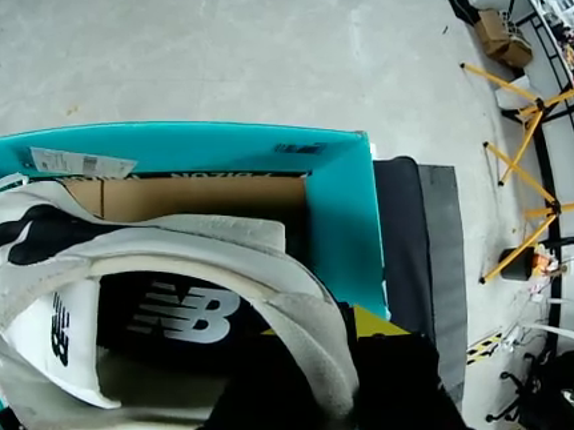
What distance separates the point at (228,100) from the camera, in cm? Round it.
roughly 112 cm
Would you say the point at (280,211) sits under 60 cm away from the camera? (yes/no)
yes
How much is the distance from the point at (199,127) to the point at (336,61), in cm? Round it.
roughly 137 cm
